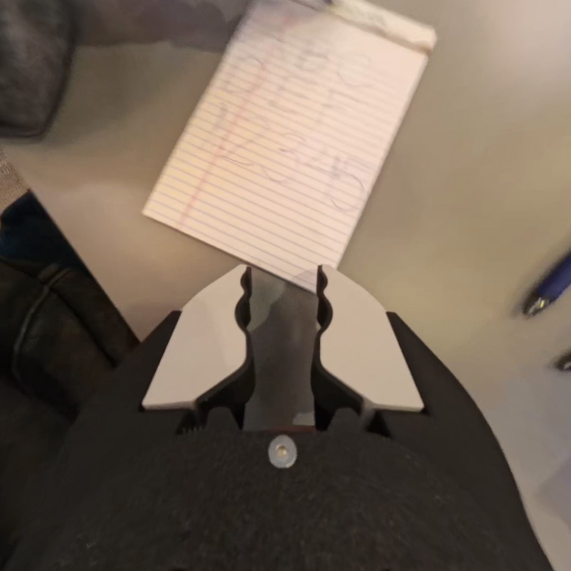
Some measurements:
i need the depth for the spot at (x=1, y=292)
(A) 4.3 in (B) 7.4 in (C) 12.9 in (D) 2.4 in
B
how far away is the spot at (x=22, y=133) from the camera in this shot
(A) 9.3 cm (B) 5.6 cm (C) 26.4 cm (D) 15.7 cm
D
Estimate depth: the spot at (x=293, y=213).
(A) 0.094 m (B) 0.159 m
B
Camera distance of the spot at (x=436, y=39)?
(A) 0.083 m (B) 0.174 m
B
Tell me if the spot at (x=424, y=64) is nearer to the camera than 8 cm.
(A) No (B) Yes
A
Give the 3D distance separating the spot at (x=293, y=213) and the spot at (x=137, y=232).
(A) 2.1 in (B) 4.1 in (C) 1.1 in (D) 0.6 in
B
